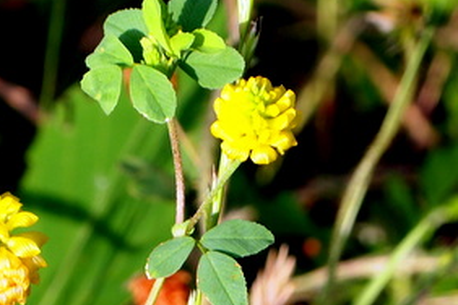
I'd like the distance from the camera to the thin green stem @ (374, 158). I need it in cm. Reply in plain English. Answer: Looks like 23.2 centimeters.
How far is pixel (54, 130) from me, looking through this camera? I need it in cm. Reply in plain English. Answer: About 26.9 centimeters from the camera.
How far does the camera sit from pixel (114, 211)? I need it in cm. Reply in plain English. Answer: Pixel (114, 211) sits about 26.1 centimeters away.
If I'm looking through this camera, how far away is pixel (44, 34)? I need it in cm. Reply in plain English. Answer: Roughly 33.1 centimeters from the viewpoint.
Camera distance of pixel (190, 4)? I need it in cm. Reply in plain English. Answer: The depth is 16.6 centimeters.
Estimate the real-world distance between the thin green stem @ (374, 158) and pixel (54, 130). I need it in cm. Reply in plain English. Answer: Roughly 6.4 centimeters in a straight line.
